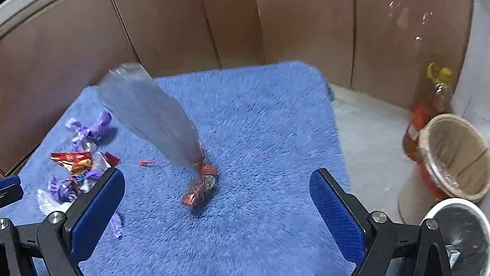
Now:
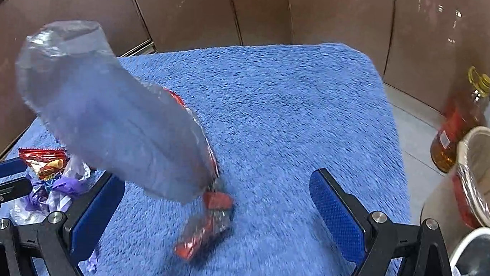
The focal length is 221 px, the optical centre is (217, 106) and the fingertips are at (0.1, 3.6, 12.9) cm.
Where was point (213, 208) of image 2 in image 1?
[204, 174]
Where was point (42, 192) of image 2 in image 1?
[71, 187]
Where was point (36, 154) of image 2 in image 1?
[66, 156]
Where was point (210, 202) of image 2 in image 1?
[202, 170]
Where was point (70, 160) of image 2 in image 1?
[96, 159]
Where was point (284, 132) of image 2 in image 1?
[249, 128]
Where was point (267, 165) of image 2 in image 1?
[239, 149]
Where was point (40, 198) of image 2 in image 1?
[69, 192]
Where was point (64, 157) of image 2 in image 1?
[90, 157]
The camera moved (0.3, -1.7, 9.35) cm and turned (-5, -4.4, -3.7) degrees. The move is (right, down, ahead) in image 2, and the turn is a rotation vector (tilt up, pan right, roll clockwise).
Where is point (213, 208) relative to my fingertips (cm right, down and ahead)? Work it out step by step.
Same point in image 1: (204, 174)
Lens distortion: too large to triangulate
Depth by eye ≈ 13.8 cm
Right of the camera ≈ -0.3 cm
Down from the camera ≈ 6.9 cm
Offset = (right, down, depth) - fingertips = (-0.3, 6.9, 13.8) - (0.1, 3.6, 12.9) = (-0.4, 3.3, 0.9) cm
Is that point where the fingertips would close? no
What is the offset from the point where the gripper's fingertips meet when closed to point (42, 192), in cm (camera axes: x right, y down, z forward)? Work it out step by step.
Same point in image 1: (71, 187)
Lens distortion: too large to triangulate
Depth by eye ≈ 16.6 cm
Right of the camera ≈ -18.5 cm
Down from the camera ≈ 9.1 cm
Offset = (right, down, depth) - fingertips = (-18.5, 9.1, 16.6) - (0.1, 3.6, 12.9) = (-18.6, 5.5, 3.7) cm
Is that point where the fingertips would close? no
